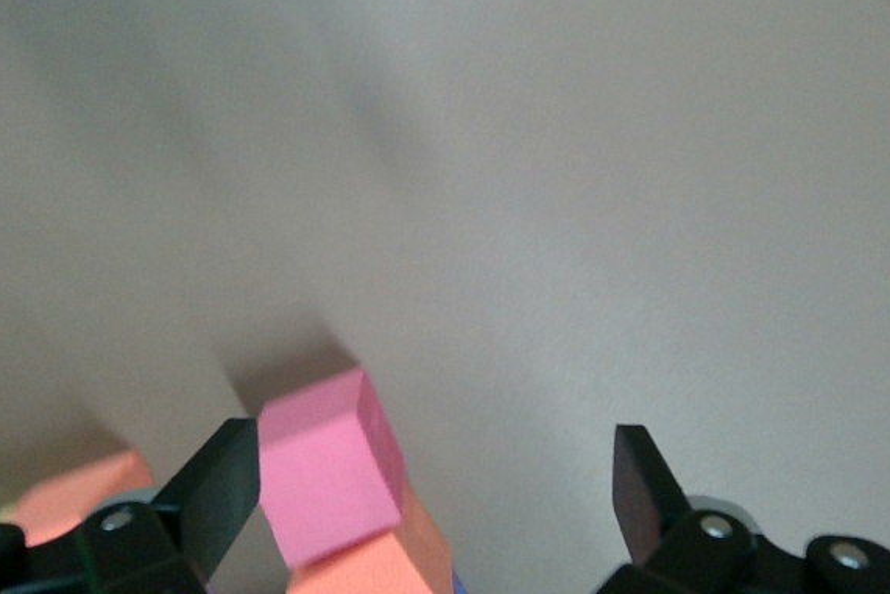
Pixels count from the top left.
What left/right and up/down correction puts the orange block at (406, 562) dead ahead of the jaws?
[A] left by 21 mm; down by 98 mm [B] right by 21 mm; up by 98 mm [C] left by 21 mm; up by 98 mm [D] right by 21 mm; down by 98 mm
[A]
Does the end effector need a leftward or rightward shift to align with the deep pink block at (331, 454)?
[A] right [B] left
[B]
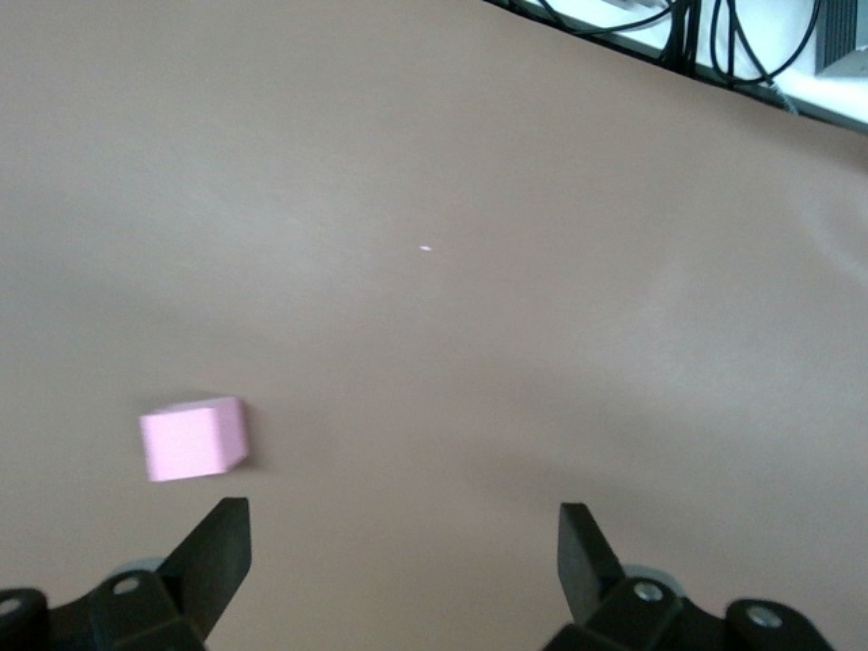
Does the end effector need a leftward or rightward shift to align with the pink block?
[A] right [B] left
[B]
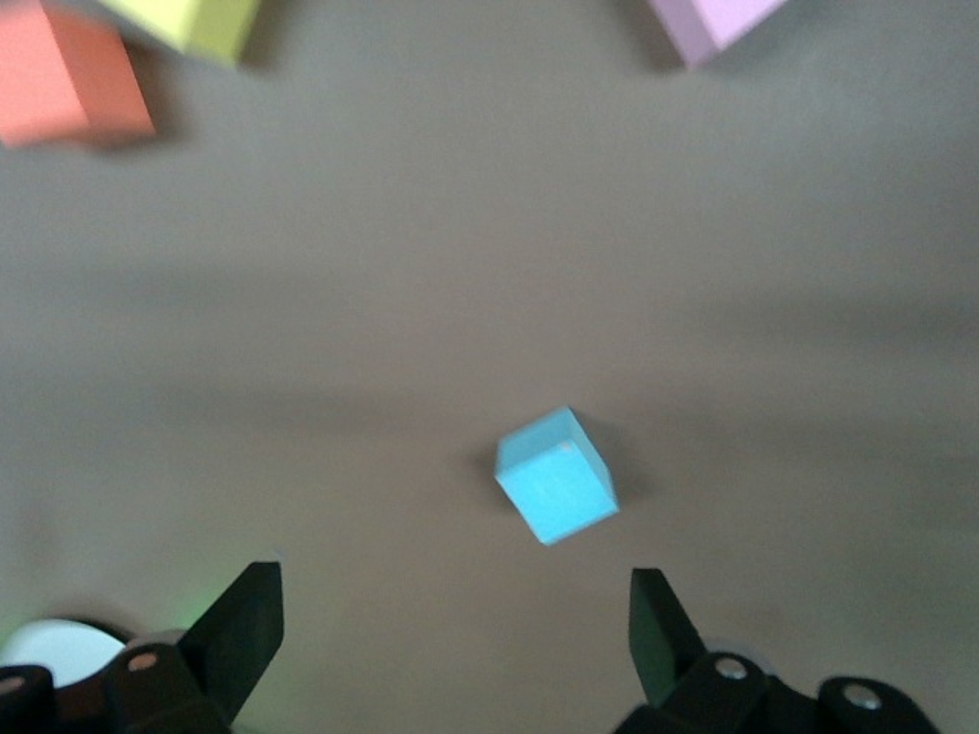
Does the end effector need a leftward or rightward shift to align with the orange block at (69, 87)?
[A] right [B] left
[B]
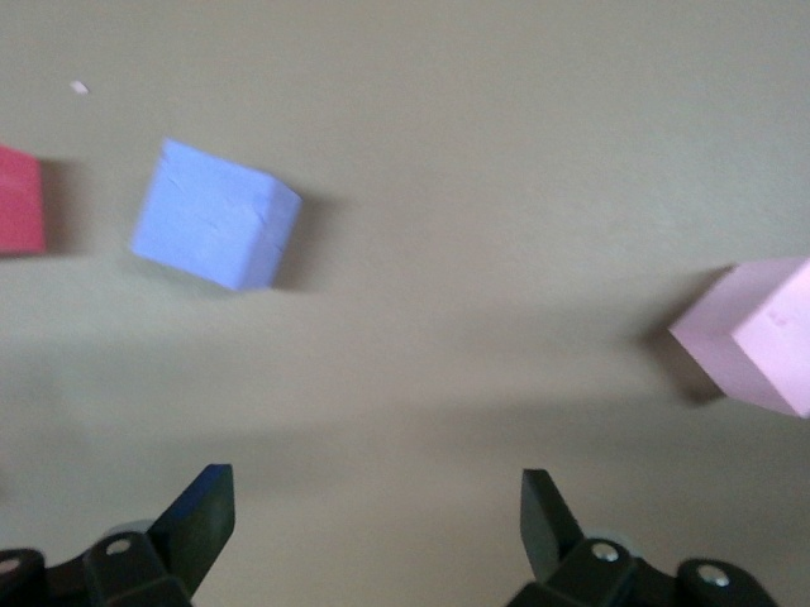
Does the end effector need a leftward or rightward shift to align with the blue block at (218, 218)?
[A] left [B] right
[A]
